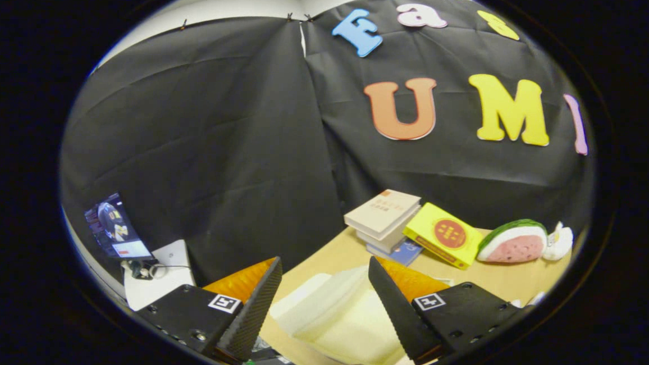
### Compute the depth of the yellow book located at (443,242) in camera coordinates.
1. 71.0cm
2. 211.4cm
3. 122.5cm
4. 41.2cm
4

### So how far away from us is the cloth wall located at (217,131) in this picture?
1. 60.7cm
2. 32.5cm
1

### Given point (306,117) and point (406,95), return the one closer to the camera.
1. point (406,95)
2. point (306,117)
1

